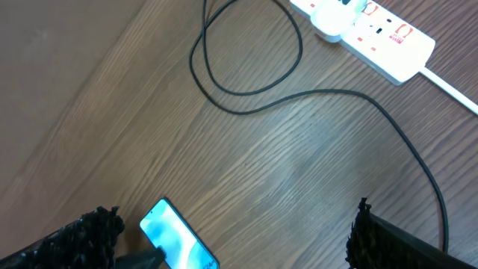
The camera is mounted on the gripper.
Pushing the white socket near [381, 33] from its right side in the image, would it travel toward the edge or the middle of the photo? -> the middle
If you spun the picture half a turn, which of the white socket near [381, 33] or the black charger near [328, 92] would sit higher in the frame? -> the black charger
